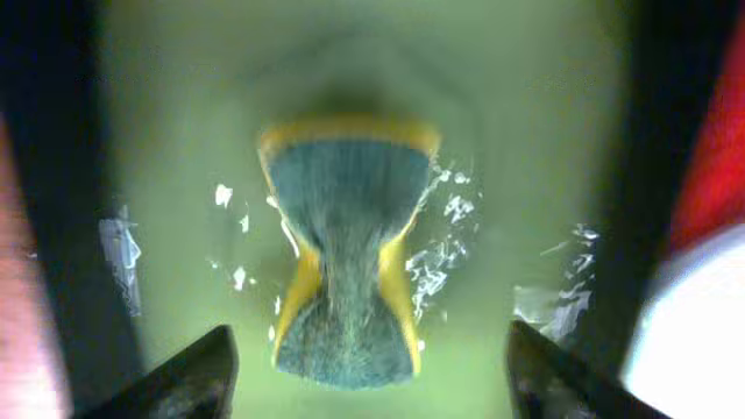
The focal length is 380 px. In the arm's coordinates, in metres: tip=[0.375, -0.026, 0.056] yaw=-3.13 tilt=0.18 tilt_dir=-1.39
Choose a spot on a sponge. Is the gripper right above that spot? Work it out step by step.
Sponge: at (347, 268)
Where the gripper would land: (374, 284)
Offset right in the picture ≈ -0.009 m
Offset up in the picture ≈ 0.005 m
Picture right, in the arm's axes = (cos(yaw), sin(yaw)) = (cos(-3.13), sin(-3.13)) = (-1.000, -0.012)
Picture up, in the arm's axes = (-sin(yaw), cos(yaw)) = (0.012, -1.000)
Move = offset right × picture right + offset up × picture up = -0.009 × (-1.000, -0.012) + 0.005 × (0.012, -1.000) = (0.009, -0.005) m
New position = tip + move = (0.375, -0.026) + (0.009, -0.005) = (0.384, -0.031) m
Distance to move = √(0.009² + (-0.005)²) = 0.010 m
Lined up (within 0.02 m)? 0.010 < 0.02, so yes
